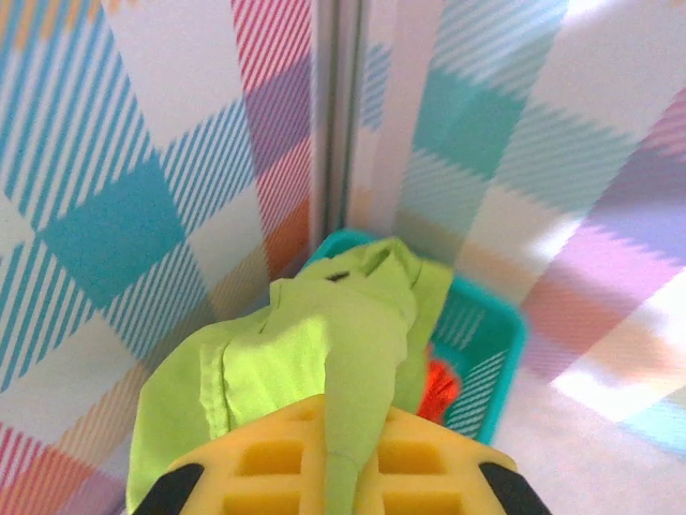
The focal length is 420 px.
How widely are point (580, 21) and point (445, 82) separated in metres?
0.109

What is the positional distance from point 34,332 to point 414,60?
0.355m

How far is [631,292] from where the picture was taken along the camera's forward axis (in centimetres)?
39.3

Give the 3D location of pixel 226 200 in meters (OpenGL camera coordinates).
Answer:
(-0.096, 0.051, -0.368)

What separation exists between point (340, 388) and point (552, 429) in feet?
1.768

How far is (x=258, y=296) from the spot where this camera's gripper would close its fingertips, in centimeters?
44.1

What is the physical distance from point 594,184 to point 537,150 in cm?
5.3

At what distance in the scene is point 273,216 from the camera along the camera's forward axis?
45.8 cm

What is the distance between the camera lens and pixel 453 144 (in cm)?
40.0

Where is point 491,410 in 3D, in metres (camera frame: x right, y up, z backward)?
(0.154, -0.150, -0.416)

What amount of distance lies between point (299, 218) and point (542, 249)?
10.72 inches

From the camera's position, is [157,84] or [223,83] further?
[223,83]

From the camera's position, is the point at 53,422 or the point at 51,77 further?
the point at 53,422

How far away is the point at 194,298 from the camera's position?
399mm

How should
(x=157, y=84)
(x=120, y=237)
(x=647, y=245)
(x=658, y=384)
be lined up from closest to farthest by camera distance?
(x=157, y=84) → (x=120, y=237) → (x=647, y=245) → (x=658, y=384)

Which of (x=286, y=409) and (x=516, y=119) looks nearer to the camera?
(x=286, y=409)

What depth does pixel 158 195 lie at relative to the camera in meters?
0.294

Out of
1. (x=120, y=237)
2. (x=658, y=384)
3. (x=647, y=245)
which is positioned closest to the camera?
(x=120, y=237)

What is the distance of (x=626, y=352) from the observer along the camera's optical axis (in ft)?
1.455

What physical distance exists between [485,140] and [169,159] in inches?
10.54

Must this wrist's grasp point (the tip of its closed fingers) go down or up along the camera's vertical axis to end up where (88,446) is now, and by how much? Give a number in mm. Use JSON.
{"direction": "down", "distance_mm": 130}

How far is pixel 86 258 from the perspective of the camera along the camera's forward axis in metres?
0.267

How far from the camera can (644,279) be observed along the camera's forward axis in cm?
37.7

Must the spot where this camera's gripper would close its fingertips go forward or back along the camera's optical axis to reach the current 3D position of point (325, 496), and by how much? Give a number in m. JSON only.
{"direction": "back", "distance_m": 0.037}

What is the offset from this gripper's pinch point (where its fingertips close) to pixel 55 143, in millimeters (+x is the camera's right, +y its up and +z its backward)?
(-145, 94, -121)

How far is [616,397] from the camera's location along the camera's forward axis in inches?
19.48

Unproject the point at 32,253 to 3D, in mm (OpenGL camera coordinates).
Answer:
(-170, 3, -232)
